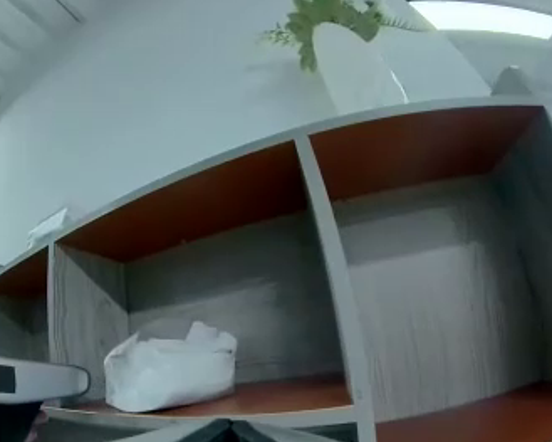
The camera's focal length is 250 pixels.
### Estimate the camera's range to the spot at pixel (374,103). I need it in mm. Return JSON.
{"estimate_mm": 246}

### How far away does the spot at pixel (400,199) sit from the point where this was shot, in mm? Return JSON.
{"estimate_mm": 304}

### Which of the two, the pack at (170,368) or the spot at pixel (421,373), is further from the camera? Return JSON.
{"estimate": "spot at pixel (421,373)"}

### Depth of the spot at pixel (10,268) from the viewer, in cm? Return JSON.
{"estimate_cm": 24.8}

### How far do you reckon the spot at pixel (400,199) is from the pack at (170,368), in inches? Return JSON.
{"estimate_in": 12.1}

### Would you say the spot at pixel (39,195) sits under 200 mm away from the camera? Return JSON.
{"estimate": false}

